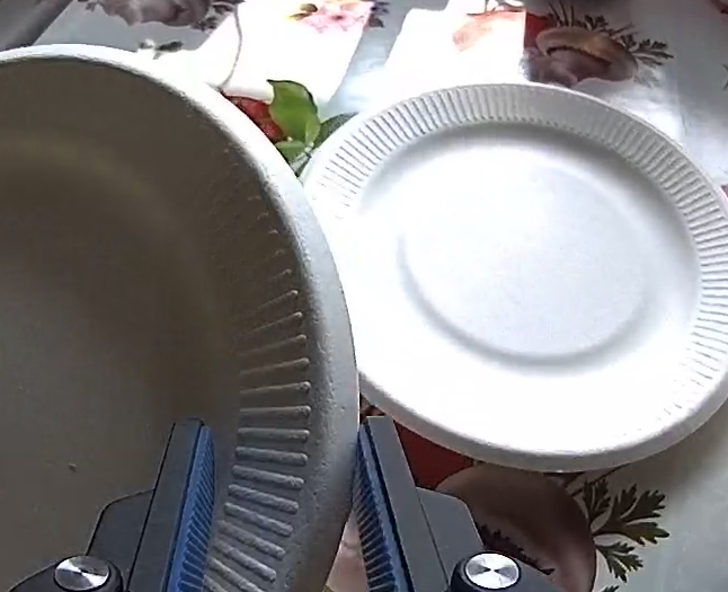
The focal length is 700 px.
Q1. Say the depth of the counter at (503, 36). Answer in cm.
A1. ~34.8 centimeters

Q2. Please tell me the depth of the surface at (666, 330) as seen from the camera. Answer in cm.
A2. ~22.9 centimeters

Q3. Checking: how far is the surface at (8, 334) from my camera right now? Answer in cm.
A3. ~14.7 centimeters

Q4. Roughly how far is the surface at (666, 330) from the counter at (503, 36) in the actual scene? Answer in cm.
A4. ~19.3 centimeters

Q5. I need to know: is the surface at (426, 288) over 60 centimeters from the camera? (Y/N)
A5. N

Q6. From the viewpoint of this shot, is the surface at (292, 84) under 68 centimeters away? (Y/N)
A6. Y

